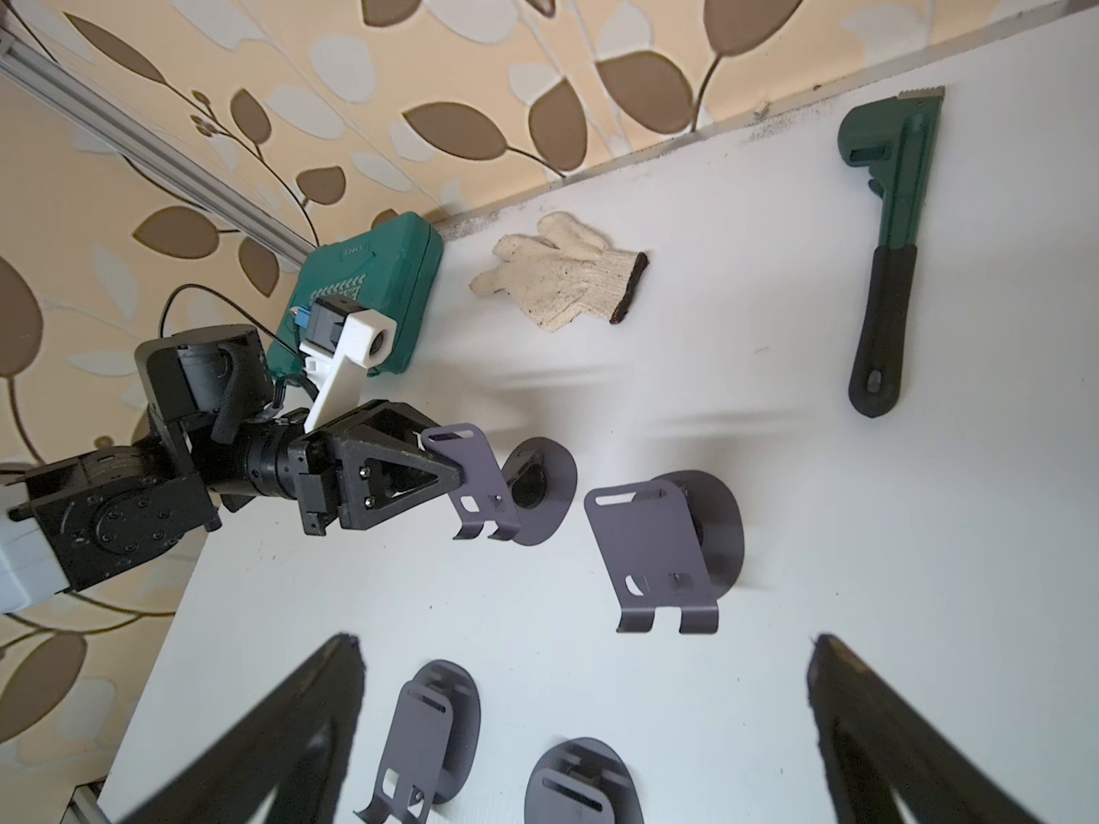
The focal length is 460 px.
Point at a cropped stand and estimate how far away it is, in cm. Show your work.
Pixel: (436, 718)
Opposite edges: (388, 736), (471, 765)
Span in pixels = √((471 − 388)² + (765 − 736)²) = 88 px
Physical span ≈ 6.7 cm
Depth = focal length × physical span / span in pixels = 460 × 6.7 / 88 = 35.0 cm
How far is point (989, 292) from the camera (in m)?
0.274
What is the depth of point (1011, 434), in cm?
24.6
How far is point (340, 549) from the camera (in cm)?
49.5
